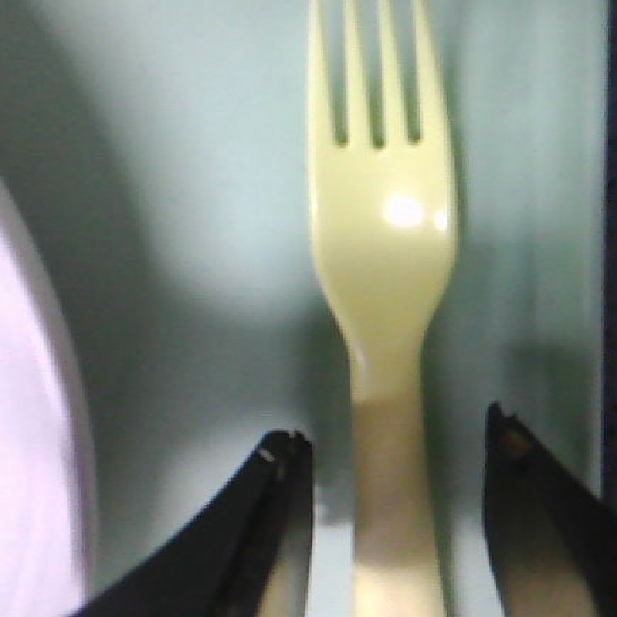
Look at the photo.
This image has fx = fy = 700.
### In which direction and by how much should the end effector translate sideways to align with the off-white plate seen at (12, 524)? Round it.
0.07 metres to the left

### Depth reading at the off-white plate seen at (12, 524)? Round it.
0.14 metres

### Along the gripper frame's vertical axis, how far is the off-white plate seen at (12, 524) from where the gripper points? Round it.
0.02 metres down

